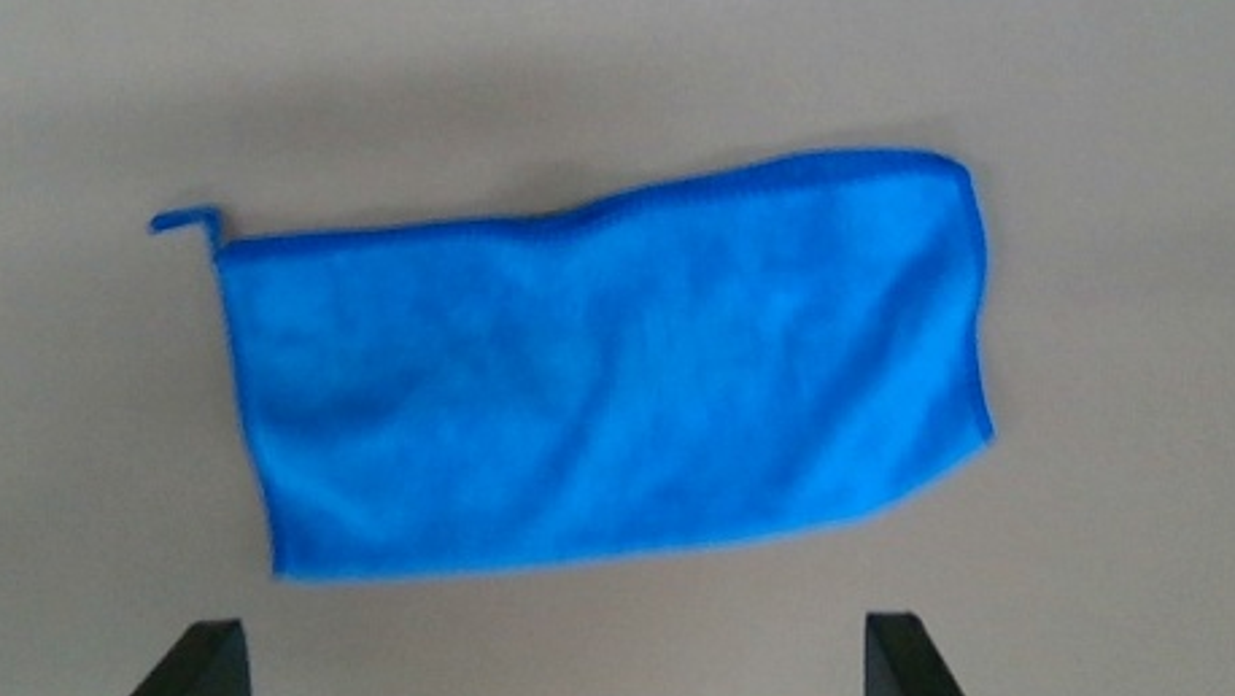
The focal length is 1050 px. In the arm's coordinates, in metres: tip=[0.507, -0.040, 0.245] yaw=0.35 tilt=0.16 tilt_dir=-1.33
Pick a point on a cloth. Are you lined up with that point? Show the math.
Cloth: at (732, 357)
Going straight down, the gripper lands at: (602, 249)
Gap right in the picture: about 0.048 m
Gap up in the picture: about -0.043 m
Picture right, in the arm's axes = (cos(yaw), sin(yaw)) = (cos(0.35), sin(0.35)) = (0.939, 0.343)
Picture up, in the arm's axes = (-sin(yaw), cos(yaw)) = (-0.343, 0.939)
Move = gap right * picture right + gap up * picture up = 0.048 * (0.939, 0.343) + (-0.043) * (-0.343, 0.939) = (0.060, -0.024) m
New position = tip + move = (0.507, -0.040) + (0.060, -0.024) = (0.567, -0.064) m
Distance to move = sqrt(0.060^2 + (-0.024)^2) = 0.065 m
Lined up (within 0.02 m)? 0.065 >= 0.02, so no
